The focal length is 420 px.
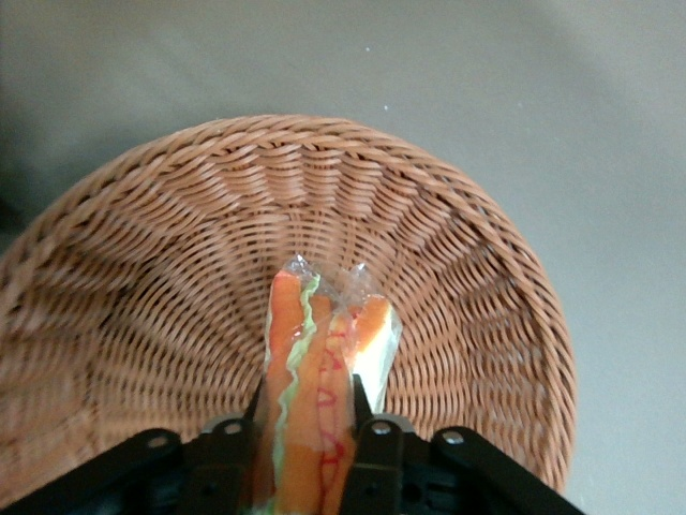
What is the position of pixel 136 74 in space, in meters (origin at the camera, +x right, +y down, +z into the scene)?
(-0.116, -0.105, 0.229)

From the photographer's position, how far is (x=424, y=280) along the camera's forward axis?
0.243 metres

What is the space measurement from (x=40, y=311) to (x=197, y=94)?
138mm

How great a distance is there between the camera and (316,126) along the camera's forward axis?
19.4 cm

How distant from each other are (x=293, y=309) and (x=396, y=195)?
0.086m

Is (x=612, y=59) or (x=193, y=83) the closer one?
(x=193, y=83)

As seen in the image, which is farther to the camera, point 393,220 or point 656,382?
point 656,382

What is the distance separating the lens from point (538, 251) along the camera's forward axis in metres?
0.270

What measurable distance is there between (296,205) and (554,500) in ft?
0.603

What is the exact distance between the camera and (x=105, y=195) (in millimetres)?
181

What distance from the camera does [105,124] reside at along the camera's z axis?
0.228 metres

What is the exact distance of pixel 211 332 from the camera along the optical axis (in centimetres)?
22.7

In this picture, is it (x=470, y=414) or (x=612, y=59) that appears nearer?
(x=470, y=414)

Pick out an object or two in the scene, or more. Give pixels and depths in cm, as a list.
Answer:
- sandwich [319,396]: 13.1 cm
- woven basket wall [193,258]: 22.5 cm

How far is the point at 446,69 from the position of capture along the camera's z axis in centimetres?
25.6

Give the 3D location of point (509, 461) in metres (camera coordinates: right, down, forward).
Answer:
(0.040, 0.049, 0.102)

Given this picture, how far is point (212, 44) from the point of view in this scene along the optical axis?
23.5 cm

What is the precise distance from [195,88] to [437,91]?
144 mm
